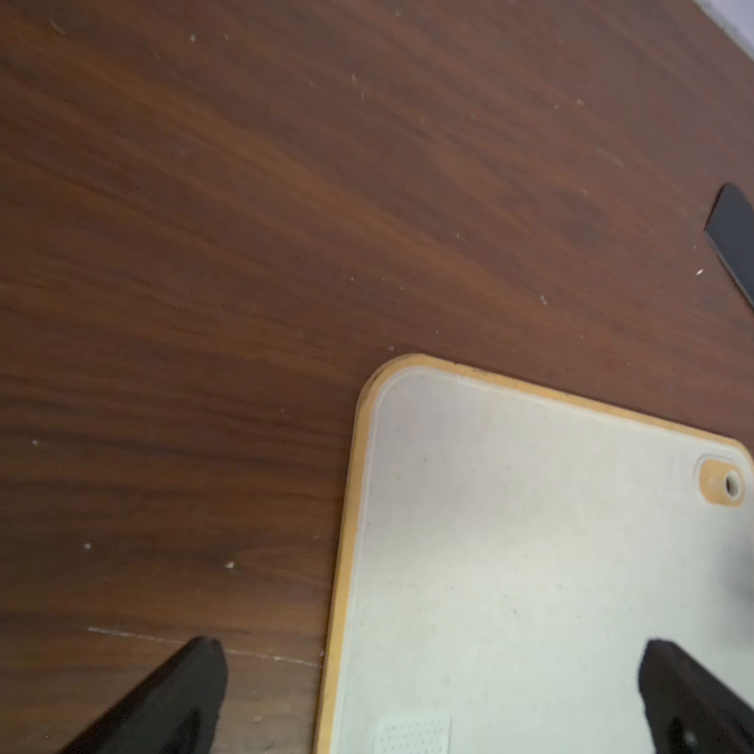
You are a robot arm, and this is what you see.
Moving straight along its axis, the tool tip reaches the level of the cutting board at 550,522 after 8.9 centimeters.
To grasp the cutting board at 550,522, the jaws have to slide right.
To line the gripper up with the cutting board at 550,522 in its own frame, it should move 5.5 centimeters right and 4.5 centimeters down.
